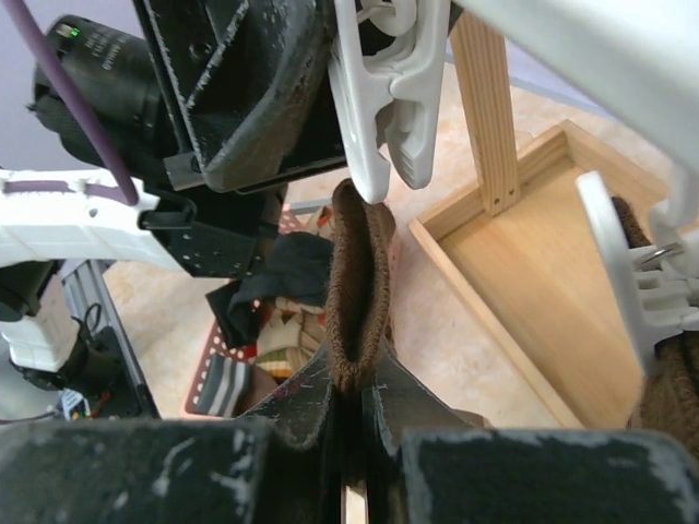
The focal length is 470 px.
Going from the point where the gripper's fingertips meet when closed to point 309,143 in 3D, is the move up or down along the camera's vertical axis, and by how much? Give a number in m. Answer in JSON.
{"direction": "up", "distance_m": 0.062}

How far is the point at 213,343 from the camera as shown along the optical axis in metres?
0.580

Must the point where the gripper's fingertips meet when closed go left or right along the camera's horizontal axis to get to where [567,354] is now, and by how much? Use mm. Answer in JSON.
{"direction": "right", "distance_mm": 218}

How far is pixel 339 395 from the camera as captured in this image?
0.093 meters

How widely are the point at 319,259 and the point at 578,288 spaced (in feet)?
0.955

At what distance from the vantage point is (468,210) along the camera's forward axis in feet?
1.928

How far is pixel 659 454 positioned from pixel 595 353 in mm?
484

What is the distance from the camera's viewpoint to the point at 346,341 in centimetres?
11.1

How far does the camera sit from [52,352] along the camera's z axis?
56.7 centimetres

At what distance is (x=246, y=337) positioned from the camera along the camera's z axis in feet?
1.907

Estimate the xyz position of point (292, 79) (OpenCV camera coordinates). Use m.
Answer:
(-0.012, -0.038, 0.098)

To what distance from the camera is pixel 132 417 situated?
662mm

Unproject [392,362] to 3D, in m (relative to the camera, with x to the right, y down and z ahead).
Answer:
(0.010, 0.023, 0.106)

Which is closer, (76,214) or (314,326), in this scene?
(76,214)

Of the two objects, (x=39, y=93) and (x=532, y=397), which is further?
(x=532, y=397)

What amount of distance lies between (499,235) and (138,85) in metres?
0.452

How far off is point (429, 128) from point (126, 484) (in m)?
0.097

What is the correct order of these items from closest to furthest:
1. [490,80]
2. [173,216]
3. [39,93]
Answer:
[39,93]
[173,216]
[490,80]

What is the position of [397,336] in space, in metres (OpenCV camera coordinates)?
(0.057, 0.089, 0.564)

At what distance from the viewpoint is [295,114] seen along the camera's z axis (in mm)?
116

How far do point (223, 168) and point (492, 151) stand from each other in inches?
16.84

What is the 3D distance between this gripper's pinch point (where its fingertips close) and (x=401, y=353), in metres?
0.414

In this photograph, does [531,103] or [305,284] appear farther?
[531,103]

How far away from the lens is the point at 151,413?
0.665 m

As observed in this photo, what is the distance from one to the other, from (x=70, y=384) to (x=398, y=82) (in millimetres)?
721

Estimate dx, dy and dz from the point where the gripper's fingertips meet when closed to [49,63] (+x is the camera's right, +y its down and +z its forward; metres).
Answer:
(-0.129, -0.105, 0.054)

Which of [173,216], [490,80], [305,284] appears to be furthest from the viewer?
[305,284]
